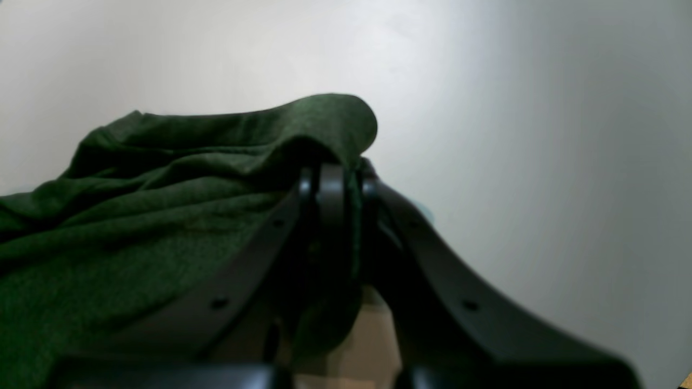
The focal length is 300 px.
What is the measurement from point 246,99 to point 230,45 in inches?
1.51

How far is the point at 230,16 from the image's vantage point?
0.175 m

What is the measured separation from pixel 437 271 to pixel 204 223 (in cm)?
10.8

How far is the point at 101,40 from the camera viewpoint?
0.616ft

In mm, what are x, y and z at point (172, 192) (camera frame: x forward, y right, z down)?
(137, -81, -1)

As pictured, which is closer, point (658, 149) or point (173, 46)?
point (658, 149)

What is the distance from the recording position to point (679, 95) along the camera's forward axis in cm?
12.4

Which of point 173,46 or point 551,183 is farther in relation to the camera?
point 173,46

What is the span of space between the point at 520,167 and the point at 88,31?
27.1 centimetres

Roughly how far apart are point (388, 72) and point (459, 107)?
4.0 centimetres

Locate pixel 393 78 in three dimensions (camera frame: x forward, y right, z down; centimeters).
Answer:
(14.8, 2.4, -5.9)

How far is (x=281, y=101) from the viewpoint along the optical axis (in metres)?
0.155

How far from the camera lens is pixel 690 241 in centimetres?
11.1

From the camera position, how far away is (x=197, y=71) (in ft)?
0.554

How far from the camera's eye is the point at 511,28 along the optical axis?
14.4 centimetres

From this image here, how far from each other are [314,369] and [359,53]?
14.9 cm

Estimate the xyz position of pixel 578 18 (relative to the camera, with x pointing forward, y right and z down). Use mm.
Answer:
(140, 111, -85)

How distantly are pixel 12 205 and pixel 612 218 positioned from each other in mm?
276

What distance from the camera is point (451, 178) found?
0.132m

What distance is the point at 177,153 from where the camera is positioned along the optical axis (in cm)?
14.5
